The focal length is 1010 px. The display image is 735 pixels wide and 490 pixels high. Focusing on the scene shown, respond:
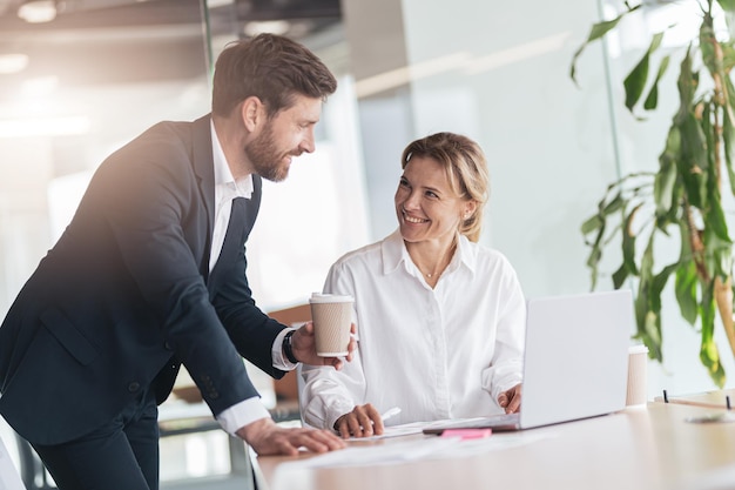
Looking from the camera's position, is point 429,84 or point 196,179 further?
point 429,84

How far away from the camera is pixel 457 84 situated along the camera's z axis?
13.2 feet

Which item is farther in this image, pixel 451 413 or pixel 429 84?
pixel 429 84

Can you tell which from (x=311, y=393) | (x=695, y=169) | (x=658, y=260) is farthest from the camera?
(x=658, y=260)

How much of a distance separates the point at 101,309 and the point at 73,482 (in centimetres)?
33

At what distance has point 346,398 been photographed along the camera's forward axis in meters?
2.26

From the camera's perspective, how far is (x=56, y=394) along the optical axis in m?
1.87

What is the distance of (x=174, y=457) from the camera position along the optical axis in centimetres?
418

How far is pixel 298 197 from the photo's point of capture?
5336 millimetres

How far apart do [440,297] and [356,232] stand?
2.76 m

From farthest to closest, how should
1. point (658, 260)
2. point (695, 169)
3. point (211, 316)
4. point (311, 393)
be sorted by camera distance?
point (658, 260)
point (695, 169)
point (311, 393)
point (211, 316)

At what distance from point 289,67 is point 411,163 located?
29.0 inches

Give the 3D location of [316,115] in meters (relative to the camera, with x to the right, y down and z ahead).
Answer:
(-0.10, -0.26, 2.01)

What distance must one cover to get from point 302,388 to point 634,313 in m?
1.99

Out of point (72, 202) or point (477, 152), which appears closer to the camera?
point (477, 152)

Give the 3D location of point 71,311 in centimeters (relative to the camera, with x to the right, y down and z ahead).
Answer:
(-56, 13, 190)

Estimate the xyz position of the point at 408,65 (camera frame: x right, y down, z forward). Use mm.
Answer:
(159, -706, 3969)

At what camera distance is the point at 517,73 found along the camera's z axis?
4.08m

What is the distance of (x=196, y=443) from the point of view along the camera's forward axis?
421 cm

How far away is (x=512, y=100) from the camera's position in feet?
13.3

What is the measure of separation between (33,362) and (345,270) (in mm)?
879

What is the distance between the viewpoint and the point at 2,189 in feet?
13.3

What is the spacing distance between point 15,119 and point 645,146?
2.59 meters
